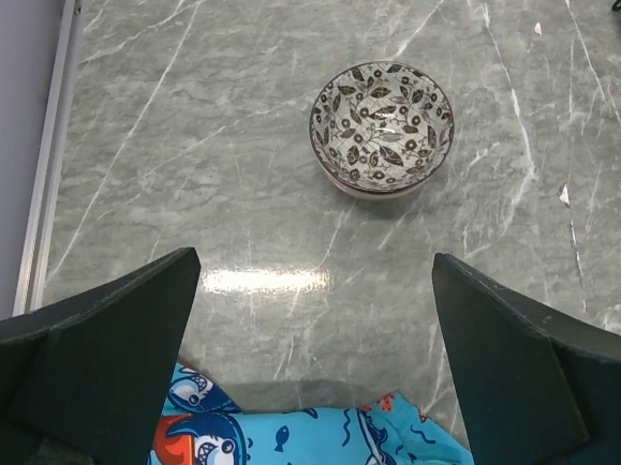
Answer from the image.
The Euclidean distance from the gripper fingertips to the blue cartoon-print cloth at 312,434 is twenty-two centimetres.
